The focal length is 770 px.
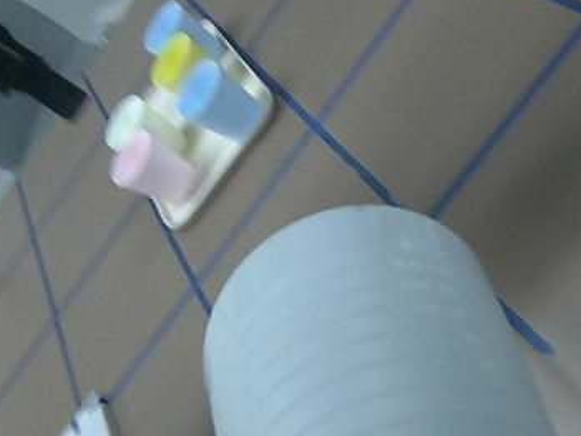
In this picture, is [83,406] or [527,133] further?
[83,406]

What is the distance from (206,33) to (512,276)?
63.1 centimetres

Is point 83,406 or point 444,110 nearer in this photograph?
point 444,110

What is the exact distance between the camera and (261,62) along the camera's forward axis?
40.44 inches

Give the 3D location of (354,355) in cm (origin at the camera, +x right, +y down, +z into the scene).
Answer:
(1.2, 2.7, 14.9)

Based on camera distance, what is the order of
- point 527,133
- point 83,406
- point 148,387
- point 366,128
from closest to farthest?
point 527,133 → point 366,128 → point 148,387 → point 83,406

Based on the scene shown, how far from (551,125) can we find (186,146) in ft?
1.850

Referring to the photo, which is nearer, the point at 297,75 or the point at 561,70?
the point at 561,70

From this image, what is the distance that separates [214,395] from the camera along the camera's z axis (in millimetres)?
170

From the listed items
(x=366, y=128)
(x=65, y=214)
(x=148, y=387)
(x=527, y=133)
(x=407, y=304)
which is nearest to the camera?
(x=407, y=304)

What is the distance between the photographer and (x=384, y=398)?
0.140 metres

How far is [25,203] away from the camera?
57.21 inches

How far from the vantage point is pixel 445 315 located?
0.513ft

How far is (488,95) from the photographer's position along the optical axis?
2.293 ft

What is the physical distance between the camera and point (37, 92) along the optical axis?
1.628ft

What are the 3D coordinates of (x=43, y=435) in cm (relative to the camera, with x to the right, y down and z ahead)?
(-33.0, 29.3, 105.2)

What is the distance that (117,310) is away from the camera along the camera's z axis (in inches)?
41.13

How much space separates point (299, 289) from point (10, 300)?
4.119 ft

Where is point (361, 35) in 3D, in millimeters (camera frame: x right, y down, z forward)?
(81, -210, 887)

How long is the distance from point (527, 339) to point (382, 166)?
263 millimetres

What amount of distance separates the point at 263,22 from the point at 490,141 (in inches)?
19.33

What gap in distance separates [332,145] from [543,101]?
0.261 m

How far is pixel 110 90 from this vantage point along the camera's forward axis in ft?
4.496
